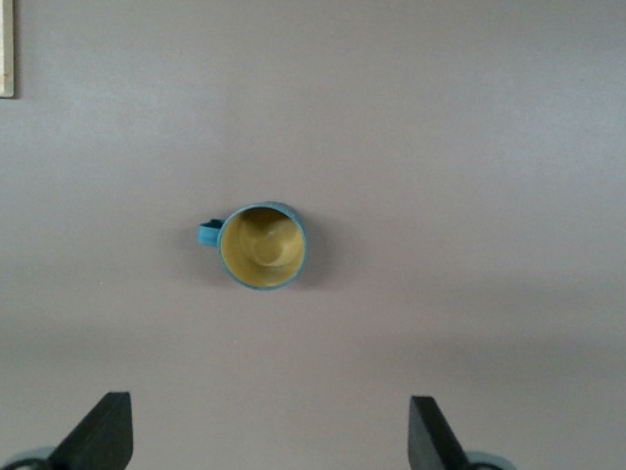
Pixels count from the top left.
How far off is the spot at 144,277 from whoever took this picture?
The depth is 54.9 cm.
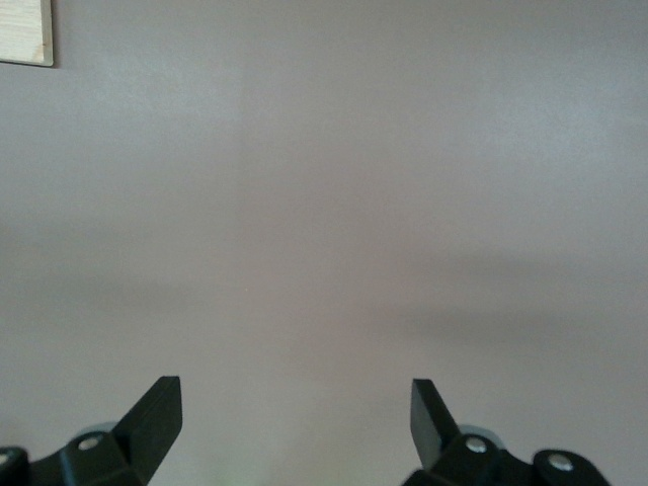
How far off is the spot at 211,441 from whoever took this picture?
The depth is 60.9 cm.
